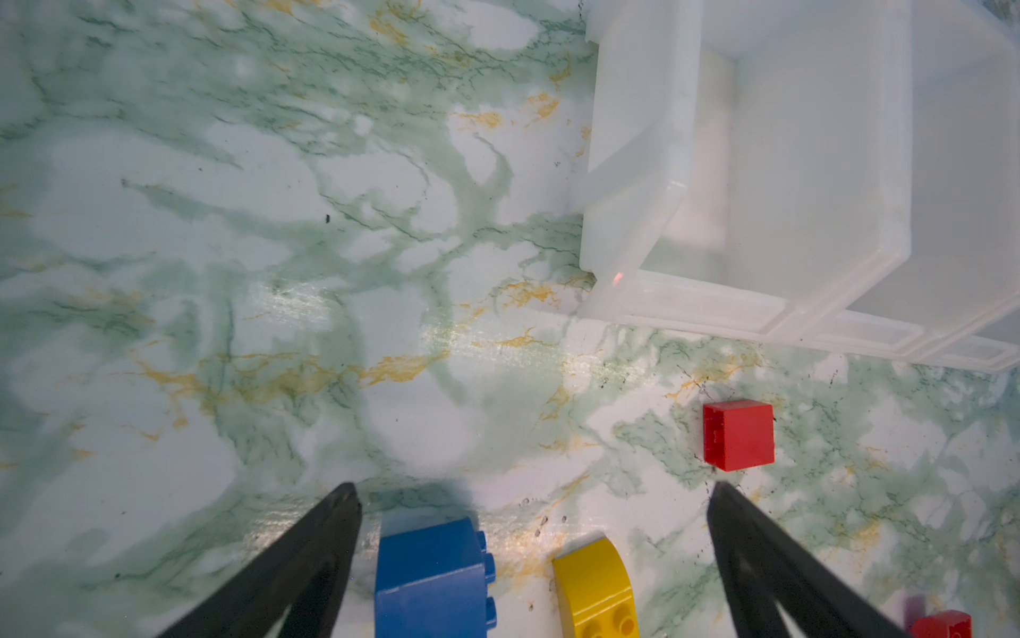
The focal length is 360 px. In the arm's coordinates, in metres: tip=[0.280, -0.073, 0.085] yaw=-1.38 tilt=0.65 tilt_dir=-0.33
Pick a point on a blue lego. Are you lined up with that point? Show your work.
Blue lego: at (437, 565)
Spot straight below the gripper: (467, 427)
Offset right in the image ≈ -0.016 m
Offset up in the image ≈ -0.041 m
Image right, in the arm's axes = (cos(yaw), sin(yaw)) = (cos(-1.38), sin(-1.38)) = (0.190, -0.982)
Image up, in the arm's axes = (-sin(yaw), cos(yaw)) = (0.982, 0.190)
Move = offset right × image right + offset up × image up = -0.016 × (0.190, -0.982) + (-0.041) × (0.982, 0.190) = (-0.043, 0.008) m
Goal = tip + move = (0.280, -0.073) + (-0.043, 0.008) = (0.237, -0.065) m
Distance to move = √((-0.043)² + 0.008²) = 0.044 m
Lined up (within 0.02 m)? 0.044 ≥ 0.02, so no
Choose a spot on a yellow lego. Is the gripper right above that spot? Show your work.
Yellow lego: at (593, 583)
Spot straight below the gripper: (467, 427)
Offset right in the image ≈ 0.058 m
Offset up in the image ≈ -0.070 m
Image right, in the arm's axes = (cos(yaw), sin(yaw)) = (cos(-1.38), sin(-1.38)) = (0.190, -0.982)
Image up, in the arm's axes = (-sin(yaw), cos(yaw)) = (0.982, 0.190)
Move = offset right × image right + offset up × image up = 0.058 × (0.190, -0.982) + (-0.070) × (0.982, 0.190) = (-0.058, -0.070) m
Goal = tip + move = (0.280, -0.073) + (-0.058, -0.070) = (0.222, -0.143) m
Distance to move = √((-0.058)² + (-0.070)²) = 0.091 m
Lined up (within 0.02 m)? 0.091 ≥ 0.02, so no
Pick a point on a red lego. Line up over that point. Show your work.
Red lego: at (738, 421)
Spot straight below the gripper: (467, 427)
Offset right in the image ≈ 0.151 m
Offset up in the image ≈ -0.007 m
Image right, in the arm's axes = (cos(yaw), sin(yaw)) = (cos(-1.38), sin(-1.38)) = (0.190, -0.982)
Image up, in the arm's axes = (-sin(yaw), cos(yaw)) = (0.982, 0.190)
Move = offset right × image right + offset up × image up = 0.151 × (0.190, -0.982) + (-0.007) × (0.982, 0.190) = (0.022, -0.150) m
Goal = tip + move = (0.280, -0.073) + (0.022, -0.150) = (0.302, -0.223) m
Distance to move = √(0.022² + (-0.150)²) = 0.152 m
Lined up to begin with (within 0.02 m)? 0.152 ≥ 0.02, so no
